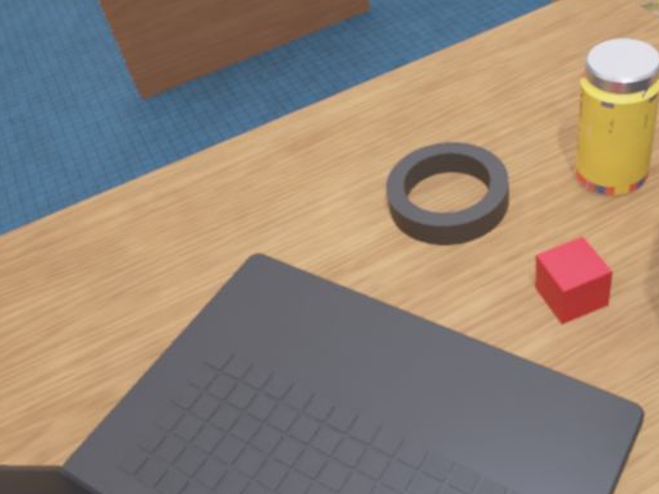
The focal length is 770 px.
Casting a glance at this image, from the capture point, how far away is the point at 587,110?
0.603m

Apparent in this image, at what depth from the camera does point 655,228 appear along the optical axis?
2.036 feet

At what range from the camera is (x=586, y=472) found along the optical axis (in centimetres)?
48.2

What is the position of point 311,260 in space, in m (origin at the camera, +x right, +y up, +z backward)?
(-0.015, -0.011, -0.667)

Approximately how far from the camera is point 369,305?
1.990 feet

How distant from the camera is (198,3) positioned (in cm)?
224.2

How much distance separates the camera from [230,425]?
555 mm

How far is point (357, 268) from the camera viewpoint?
2.137 ft

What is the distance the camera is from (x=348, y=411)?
544 millimetres

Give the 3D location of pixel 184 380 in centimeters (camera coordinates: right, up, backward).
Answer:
(-10.8, -10.0, -59.1)

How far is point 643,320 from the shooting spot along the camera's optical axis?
0.564 metres

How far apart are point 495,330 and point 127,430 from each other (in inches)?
11.02

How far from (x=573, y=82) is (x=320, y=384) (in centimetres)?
42.1

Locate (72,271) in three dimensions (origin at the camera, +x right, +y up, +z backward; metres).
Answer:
(-0.230, -0.022, -0.711)
